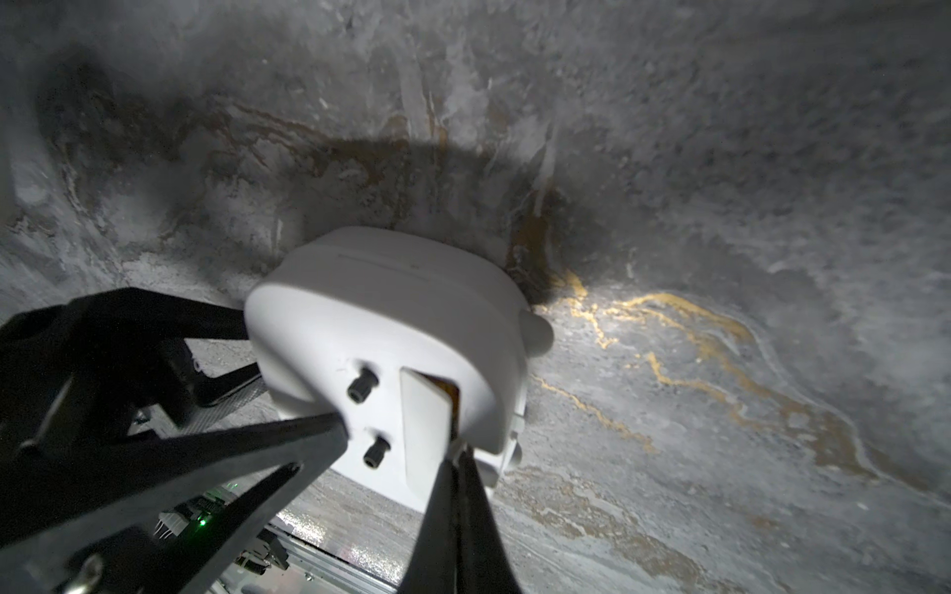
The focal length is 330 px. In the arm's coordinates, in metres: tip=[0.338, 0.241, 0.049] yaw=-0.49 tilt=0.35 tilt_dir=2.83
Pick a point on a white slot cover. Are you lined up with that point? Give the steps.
White slot cover: at (425, 427)
Where the gripper would land: (501, 373)
Gap right in the image ≈ -0.014 m
Gap up in the image ≈ 0.011 m (measured parallel to the ground, though from here the point appears below the landing spot)
Image right, in the arm's axes = (cos(yaw), sin(yaw)) = (cos(-0.49), sin(-0.49)) = (0.882, -0.471)
Image up, in the arm's axes = (-sin(yaw), cos(yaw)) = (0.471, 0.882)
Move = gap right × image right + gap up × image up = -0.014 × (0.882, -0.471) + 0.011 × (0.471, 0.882) = (-0.007, 0.016) m
Goal = tip + move = (0.338, 0.241) + (-0.007, 0.016) = (0.331, 0.257) m
Distance to move = √((-0.007)² + 0.016²) = 0.017 m
Lined up (within 0.02 m)? 0.017 < 0.02, so yes
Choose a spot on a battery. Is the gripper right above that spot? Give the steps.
Battery: at (450, 395)
Where the gripper would land: (501, 373)
Gap right in the image ≈ -0.006 m
Gap up in the image ≈ 0.025 m (measured parallel to the ground, though from here the point appears below the landing spot)
Image right, in the arm's axes = (cos(yaw), sin(yaw)) = (cos(-0.49), sin(-0.49)) = (0.882, -0.471)
Image up, in the arm's axes = (-sin(yaw), cos(yaw)) = (0.471, 0.882)
Move = gap right × image right + gap up × image up = -0.006 × (0.882, -0.471) + 0.025 × (0.471, 0.882) = (0.006, 0.025) m
Goal = tip + move = (0.338, 0.241) + (0.006, 0.025) = (0.344, 0.266) m
Distance to move = √(0.006² + 0.025²) = 0.026 m
Lined up (within 0.02 m)? 0.026 ≥ 0.02, so no
